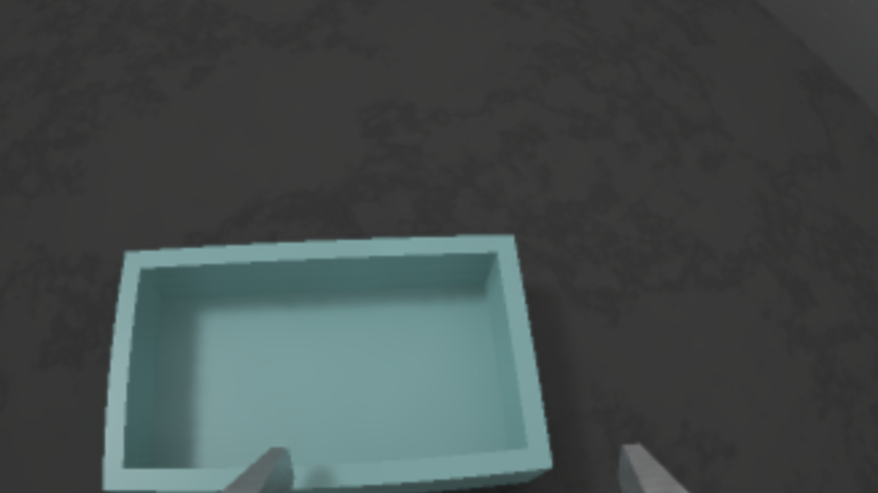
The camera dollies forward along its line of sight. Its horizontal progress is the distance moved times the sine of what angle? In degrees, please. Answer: 31
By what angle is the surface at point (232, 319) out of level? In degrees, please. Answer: 0
